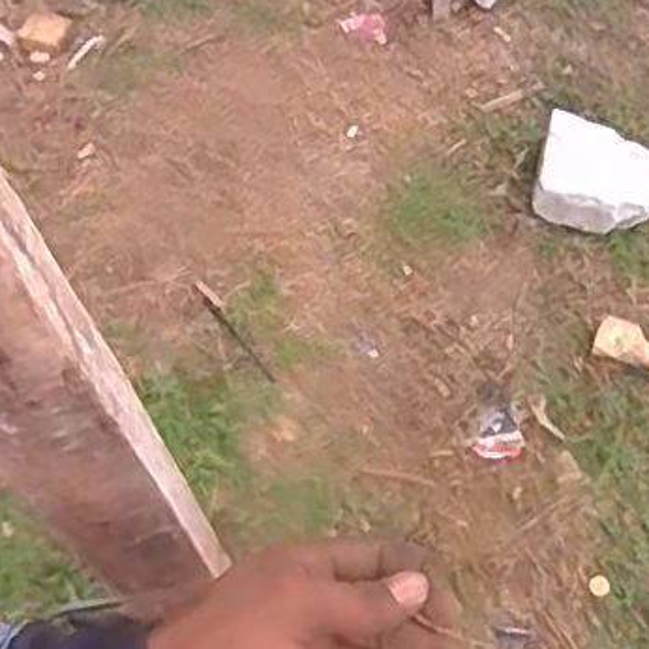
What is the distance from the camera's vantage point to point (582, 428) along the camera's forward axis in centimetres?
155.6

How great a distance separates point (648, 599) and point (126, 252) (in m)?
0.977

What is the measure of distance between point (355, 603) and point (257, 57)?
5.598 ft

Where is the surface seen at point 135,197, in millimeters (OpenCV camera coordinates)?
(-324, -220, 1821)

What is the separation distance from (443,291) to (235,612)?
136.4 cm

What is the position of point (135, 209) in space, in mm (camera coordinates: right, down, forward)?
(-321, -199, 1805)

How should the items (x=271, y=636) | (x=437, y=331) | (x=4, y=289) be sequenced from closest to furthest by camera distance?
(x=4, y=289), (x=271, y=636), (x=437, y=331)

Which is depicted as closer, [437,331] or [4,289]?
[4,289]

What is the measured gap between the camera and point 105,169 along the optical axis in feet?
6.104

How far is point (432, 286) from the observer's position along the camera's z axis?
5.707 ft

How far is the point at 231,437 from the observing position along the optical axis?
1.611 metres

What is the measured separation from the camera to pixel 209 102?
192.7 centimetres

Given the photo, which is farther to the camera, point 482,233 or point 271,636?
point 482,233

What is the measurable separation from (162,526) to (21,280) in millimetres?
198

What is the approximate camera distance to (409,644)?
43.1 cm

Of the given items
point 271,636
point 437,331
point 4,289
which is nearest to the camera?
point 4,289

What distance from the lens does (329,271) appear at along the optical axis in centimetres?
175.6

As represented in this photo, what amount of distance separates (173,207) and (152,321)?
8.85 inches

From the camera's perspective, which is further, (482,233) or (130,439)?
(482,233)

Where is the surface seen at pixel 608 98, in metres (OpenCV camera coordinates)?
(0.532, -0.423, 1.918)

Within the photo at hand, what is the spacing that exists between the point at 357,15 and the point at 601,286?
0.752 meters

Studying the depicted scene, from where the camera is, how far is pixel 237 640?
1.300ft

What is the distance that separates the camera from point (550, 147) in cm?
177.0
